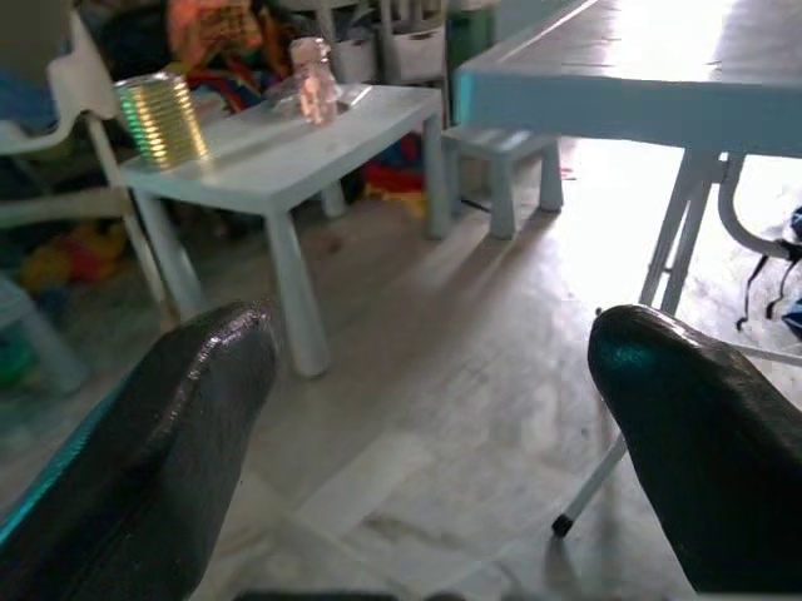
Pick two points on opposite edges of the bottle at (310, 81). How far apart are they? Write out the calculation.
Actual span ≈ 8.9 cm
Edges: (297, 84), (334, 78)
Span in the image = √((334 - 297)² + (84 - 78)²) = 37 px
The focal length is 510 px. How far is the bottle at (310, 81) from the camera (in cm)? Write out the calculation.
Distance from the camera = focal length · actual span / span in the image = 510 · 8.9 / 37 = 122.7 cm
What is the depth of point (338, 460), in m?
0.975
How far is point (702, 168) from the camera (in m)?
0.691
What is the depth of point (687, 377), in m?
0.076
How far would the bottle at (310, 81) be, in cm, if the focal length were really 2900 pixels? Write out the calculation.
Distance from the camera = focal length · actual span / span in the image = 2900 · 8.9 / 37 = 697.6 cm
